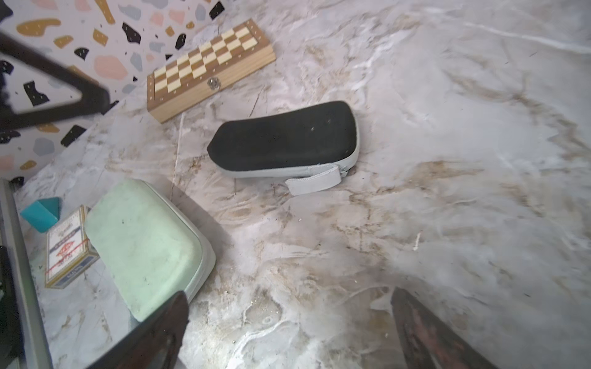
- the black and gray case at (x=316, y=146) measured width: 9 cm
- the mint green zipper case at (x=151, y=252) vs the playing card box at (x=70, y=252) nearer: the mint green zipper case
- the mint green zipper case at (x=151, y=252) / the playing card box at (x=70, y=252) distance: 16 cm
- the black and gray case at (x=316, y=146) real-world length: 16 cm
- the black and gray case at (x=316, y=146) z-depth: 21 cm
